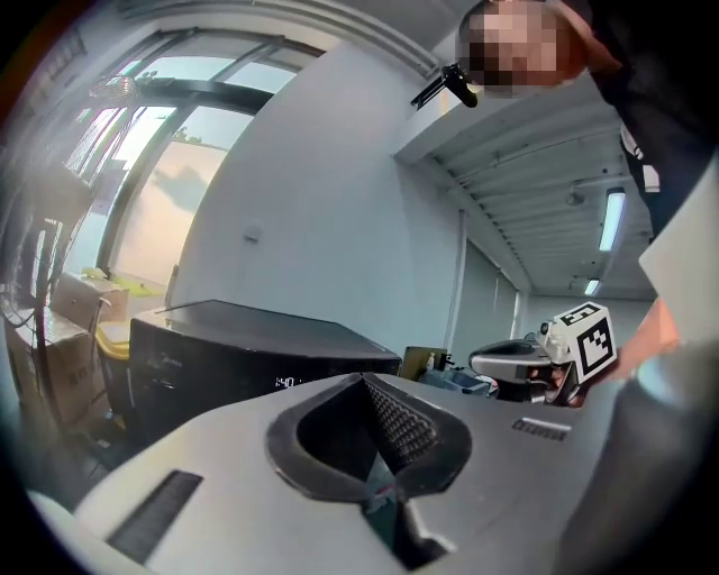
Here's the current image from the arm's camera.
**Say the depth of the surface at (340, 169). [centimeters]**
112.5

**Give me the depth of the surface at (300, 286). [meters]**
1.033

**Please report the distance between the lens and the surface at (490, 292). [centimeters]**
275.5

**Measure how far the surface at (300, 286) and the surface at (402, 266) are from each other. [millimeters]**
860

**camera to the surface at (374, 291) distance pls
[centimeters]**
129.6

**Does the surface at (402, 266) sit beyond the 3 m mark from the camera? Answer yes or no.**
no

